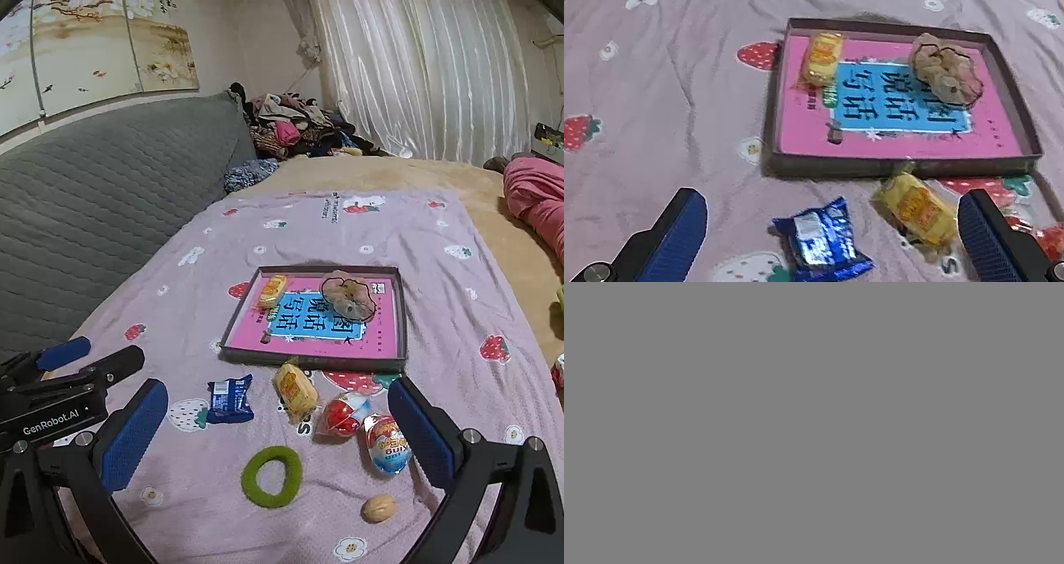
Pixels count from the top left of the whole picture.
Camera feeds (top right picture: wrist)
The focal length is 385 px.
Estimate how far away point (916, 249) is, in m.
0.333
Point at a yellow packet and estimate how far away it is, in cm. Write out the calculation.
Position in the image: (912, 209)
Opposite edges: (904, 231), (934, 191)
Span in pixels = √((934 − 904)² + (231 − 191)²) = 50 px
Physical span ≈ 4.6 cm
Distance = focal length × physical span ÷ span in pixels = 385 × 4.6 ÷ 50 = 35.4 cm
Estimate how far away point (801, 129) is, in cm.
42.8
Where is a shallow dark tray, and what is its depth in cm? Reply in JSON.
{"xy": [903, 166], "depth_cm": 37.0}
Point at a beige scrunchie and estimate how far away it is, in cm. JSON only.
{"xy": [943, 72], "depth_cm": 46.0}
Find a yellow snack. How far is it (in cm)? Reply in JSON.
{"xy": [822, 58], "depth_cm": 47.7}
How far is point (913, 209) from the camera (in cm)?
34.1
